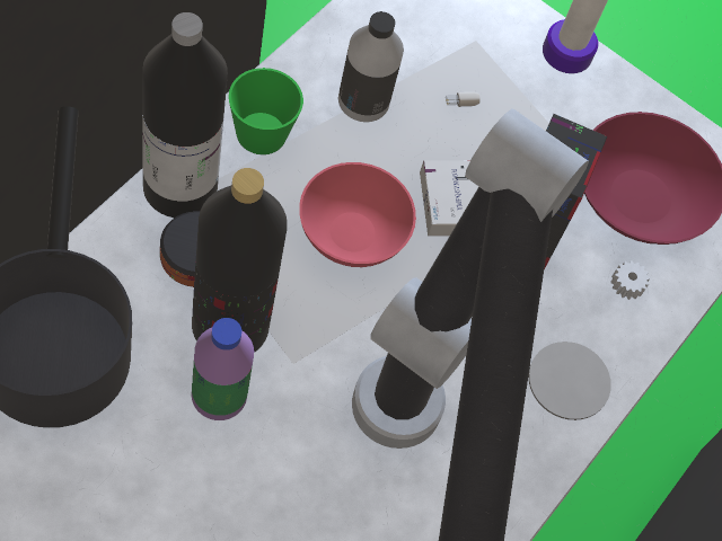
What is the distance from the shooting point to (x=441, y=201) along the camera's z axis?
167.4 centimetres

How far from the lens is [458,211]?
1670 millimetres

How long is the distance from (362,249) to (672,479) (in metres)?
0.974

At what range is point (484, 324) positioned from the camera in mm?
1252

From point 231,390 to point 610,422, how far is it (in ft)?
1.458

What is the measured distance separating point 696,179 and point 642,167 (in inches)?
2.72

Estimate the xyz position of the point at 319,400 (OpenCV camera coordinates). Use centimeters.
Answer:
(-4.6, 14.5, 156.3)

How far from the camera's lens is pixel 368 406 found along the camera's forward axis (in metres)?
1.530

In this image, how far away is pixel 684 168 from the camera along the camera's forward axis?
176.0 centimetres

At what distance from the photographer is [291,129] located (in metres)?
1.677

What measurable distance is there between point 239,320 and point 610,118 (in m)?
0.562

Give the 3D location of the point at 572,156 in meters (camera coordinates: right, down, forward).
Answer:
(0.190, -0.103, 1.253)

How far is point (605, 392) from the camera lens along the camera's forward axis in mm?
1611

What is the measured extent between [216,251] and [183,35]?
219mm

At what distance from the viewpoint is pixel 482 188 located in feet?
4.210

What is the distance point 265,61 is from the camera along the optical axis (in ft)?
5.811

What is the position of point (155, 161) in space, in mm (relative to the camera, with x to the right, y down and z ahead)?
(-228, -121, 1557)
